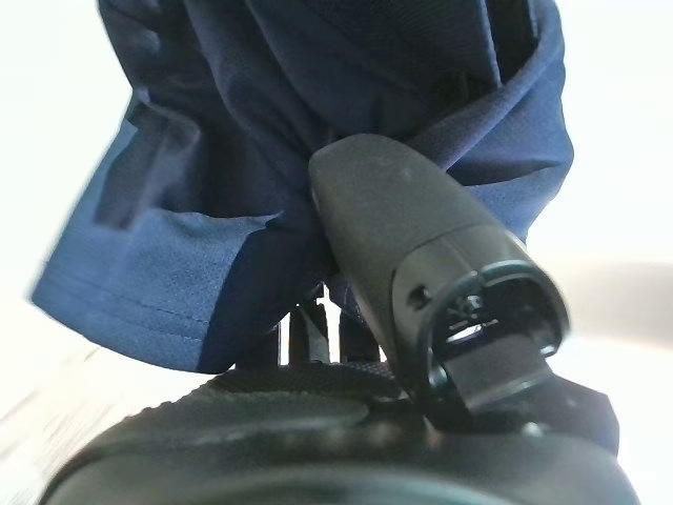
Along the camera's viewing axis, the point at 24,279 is 37 cm out.
